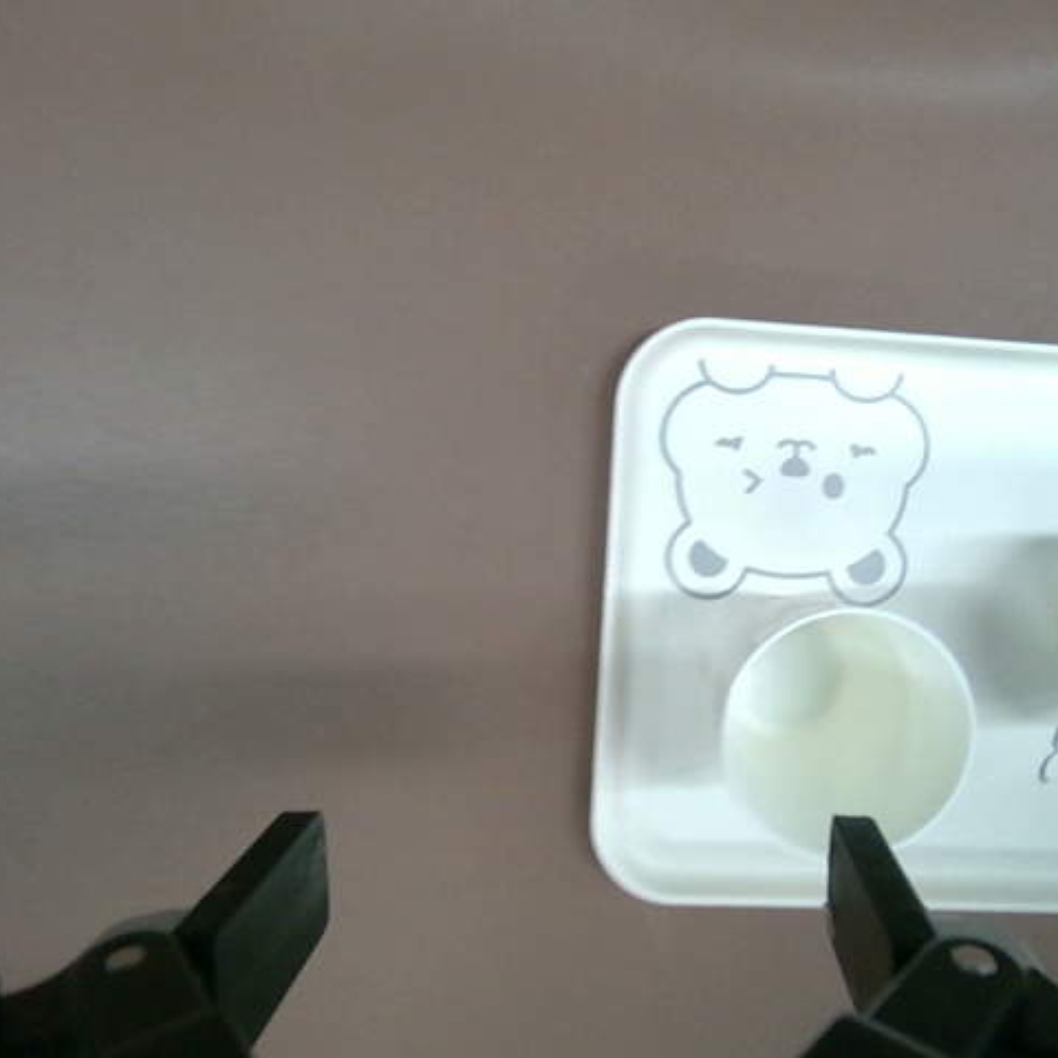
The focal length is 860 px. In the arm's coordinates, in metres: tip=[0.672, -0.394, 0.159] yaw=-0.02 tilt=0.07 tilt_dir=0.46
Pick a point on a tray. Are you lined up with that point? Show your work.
Tray: pixel (646, 662)
Spot straight below the gripper: (576, 678)
Offset right in the picture ~ 0.027 m
Offset up in the picture ~ 0.006 m
Picture right, in the arm's axes = (cos(yaw), sin(yaw)) = (cos(-0.02), sin(-0.02)) = (1.000, -0.020)
Picture up, in the arm's axes = (-sin(yaw), cos(yaw)) = (0.020, 1.000)
Move = offset right * picture right + offset up * picture up = 0.027 * (1.000, -0.020) + 0.006 * (0.020, 1.000) = (0.027, 0.005) m
New position = tip + move = (0.672, -0.394) + (0.027, 0.005) = (0.699, -0.389) m
Distance to move = sqrt(0.027**2 + 0.005**2) = 0.027 m
Lined up (within 0.02 m)? 0.027 >= 0.02, so no
